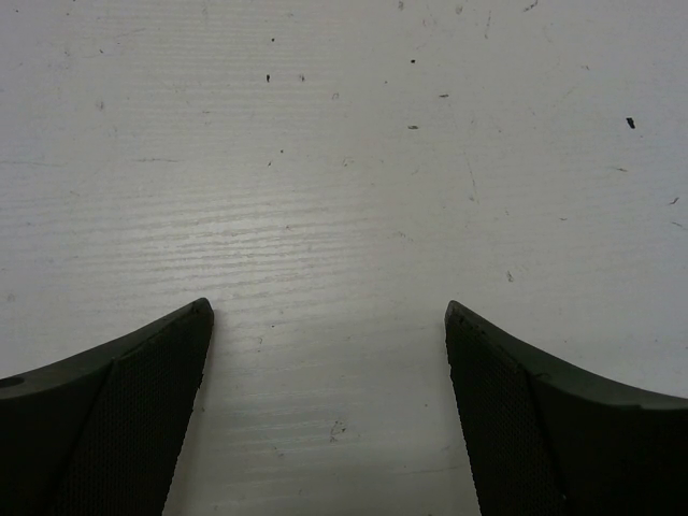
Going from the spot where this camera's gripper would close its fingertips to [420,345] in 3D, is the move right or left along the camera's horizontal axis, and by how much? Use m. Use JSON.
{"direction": "right", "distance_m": 0.034}

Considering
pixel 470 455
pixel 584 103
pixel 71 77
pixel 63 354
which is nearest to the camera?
pixel 470 455

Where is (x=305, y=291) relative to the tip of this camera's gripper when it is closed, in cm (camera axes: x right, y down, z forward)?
(-0.8, -0.6, 0.6)

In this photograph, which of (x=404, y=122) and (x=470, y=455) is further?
(x=404, y=122)

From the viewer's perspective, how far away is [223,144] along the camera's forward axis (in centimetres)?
16.7

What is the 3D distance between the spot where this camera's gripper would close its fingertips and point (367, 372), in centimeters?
2.6

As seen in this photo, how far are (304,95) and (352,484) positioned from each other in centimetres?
15.0

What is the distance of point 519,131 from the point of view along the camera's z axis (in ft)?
0.595

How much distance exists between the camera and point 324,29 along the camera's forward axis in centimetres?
18.4

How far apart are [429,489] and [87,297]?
0.137 metres

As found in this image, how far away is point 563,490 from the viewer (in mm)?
70

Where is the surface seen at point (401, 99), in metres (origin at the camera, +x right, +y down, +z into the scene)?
(0.024, -0.071, 0.180)

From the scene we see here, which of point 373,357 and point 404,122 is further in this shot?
point 404,122

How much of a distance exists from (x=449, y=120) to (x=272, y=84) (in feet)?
0.251

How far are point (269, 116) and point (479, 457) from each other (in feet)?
0.470

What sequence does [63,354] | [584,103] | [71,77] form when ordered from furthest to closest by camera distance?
1. [584,103]
2. [71,77]
3. [63,354]

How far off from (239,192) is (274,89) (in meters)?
0.048

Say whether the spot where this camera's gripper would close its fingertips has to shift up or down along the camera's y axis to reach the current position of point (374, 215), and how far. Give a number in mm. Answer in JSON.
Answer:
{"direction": "up", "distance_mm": 36}

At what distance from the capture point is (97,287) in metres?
0.149

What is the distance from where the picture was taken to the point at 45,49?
169mm

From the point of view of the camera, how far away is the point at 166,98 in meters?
0.169

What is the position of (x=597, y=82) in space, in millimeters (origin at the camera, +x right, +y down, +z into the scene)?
(117, -84, 192)

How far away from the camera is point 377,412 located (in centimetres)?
14.8

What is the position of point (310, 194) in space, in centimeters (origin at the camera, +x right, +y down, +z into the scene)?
(-1.3, -2.8, 16.5)

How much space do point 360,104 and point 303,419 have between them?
12.7 cm

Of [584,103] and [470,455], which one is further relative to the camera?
[584,103]

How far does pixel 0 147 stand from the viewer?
157 millimetres
